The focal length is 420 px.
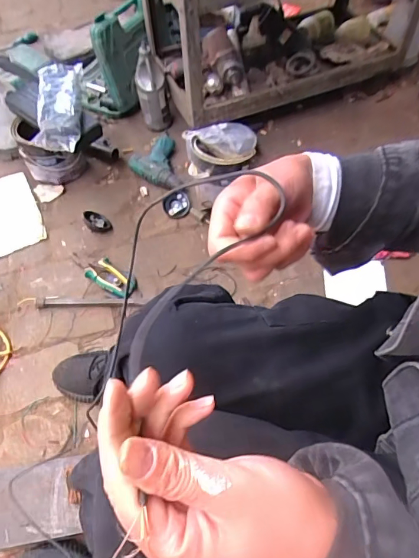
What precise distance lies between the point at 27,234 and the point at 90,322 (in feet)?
1.04

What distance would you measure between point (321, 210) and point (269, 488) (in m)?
0.26

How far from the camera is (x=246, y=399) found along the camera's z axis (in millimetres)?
387

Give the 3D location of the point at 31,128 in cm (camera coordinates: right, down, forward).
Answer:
(-41.9, -35.4, 99.2)

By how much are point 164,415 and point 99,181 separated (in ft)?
3.22

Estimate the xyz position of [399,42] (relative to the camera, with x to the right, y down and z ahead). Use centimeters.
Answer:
(58.9, -73.1, 130.4)

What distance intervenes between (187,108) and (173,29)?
548 mm

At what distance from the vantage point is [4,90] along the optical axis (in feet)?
3.40

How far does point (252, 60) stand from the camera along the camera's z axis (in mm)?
1239

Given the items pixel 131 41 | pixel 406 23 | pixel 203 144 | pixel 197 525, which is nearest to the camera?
pixel 197 525

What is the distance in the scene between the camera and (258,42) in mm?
1249

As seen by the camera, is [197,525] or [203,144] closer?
[197,525]

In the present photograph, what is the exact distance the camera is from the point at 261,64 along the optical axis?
1258 mm

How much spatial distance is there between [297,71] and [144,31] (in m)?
0.47

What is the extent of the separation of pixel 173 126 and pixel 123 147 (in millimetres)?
157

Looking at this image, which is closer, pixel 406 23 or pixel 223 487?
pixel 223 487

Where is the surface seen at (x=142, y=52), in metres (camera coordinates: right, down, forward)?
(-0.172, -0.581, 1.083)

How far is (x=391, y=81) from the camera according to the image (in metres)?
1.46

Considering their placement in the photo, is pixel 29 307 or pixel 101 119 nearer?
pixel 29 307

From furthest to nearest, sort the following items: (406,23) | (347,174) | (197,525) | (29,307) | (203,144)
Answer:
1. (406,23)
2. (203,144)
3. (29,307)
4. (347,174)
5. (197,525)

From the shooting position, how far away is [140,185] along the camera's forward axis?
1117 millimetres

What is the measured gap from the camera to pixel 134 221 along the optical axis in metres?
1.05

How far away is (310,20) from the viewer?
4.474 ft
